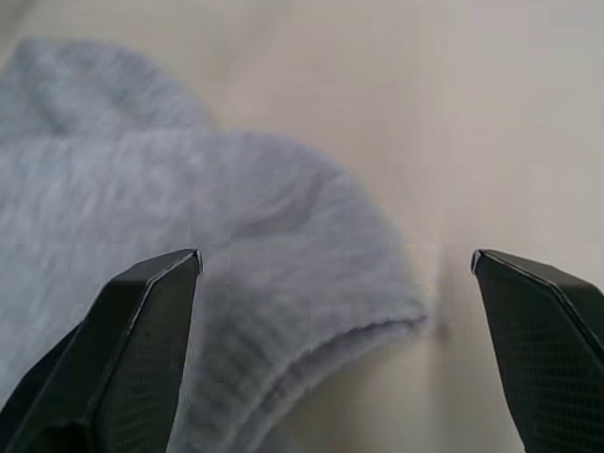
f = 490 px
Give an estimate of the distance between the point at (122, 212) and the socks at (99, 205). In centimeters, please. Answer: 0.8 cm
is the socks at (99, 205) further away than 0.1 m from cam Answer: yes
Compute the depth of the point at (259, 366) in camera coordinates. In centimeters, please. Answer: 10.0 cm
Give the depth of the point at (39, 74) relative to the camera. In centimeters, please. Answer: 17.4 cm
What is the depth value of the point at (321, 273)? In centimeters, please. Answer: 11.0 cm
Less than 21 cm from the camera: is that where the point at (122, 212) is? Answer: yes
